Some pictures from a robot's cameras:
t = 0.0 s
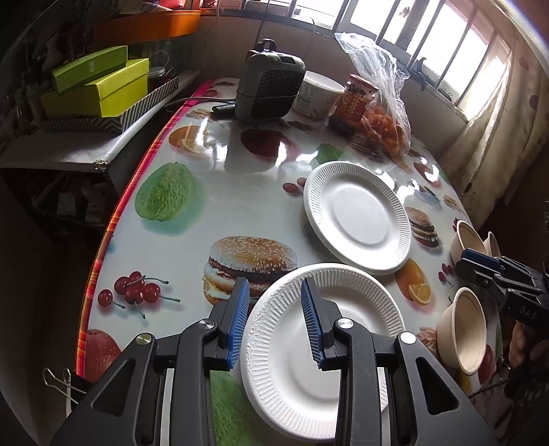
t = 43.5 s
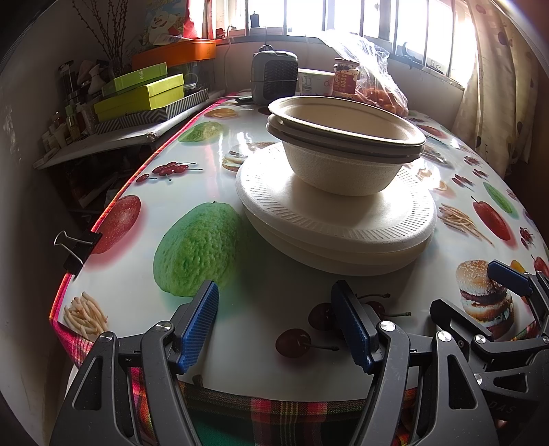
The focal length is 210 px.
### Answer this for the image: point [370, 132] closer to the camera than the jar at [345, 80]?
yes

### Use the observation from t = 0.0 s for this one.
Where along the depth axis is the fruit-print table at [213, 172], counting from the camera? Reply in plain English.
It's roughly 25.6 cm from the lens.

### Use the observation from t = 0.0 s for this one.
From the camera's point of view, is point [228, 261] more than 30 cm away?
no

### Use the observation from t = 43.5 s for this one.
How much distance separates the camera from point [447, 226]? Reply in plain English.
Around 16.5 cm.

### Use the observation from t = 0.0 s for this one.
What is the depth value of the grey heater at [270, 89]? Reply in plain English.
28.1 cm.

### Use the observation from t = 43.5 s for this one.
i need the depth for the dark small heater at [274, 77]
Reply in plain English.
The depth is 37.3 cm.

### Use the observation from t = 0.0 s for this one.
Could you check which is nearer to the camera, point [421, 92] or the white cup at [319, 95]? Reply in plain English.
The white cup at [319, 95] is the nearer one.

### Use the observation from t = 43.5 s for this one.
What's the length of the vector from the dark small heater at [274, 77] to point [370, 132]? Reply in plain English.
About 31.7 cm, straight-line.

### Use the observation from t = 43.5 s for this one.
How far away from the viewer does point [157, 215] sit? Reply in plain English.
Around 17.2 cm.

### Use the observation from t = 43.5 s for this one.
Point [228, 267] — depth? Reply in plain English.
It's roughly 13.8 cm from the lens.

